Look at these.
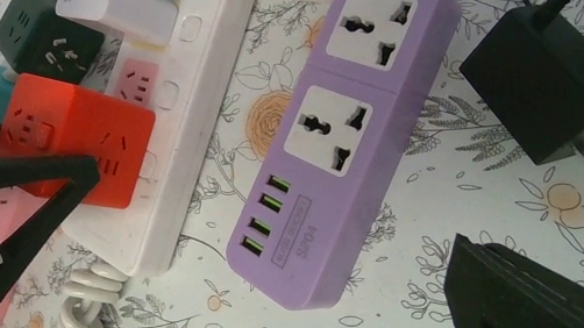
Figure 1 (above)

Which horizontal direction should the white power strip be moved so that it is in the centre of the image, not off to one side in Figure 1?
Right
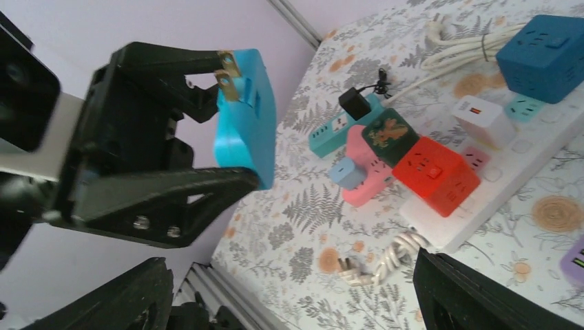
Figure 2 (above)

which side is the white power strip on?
Right
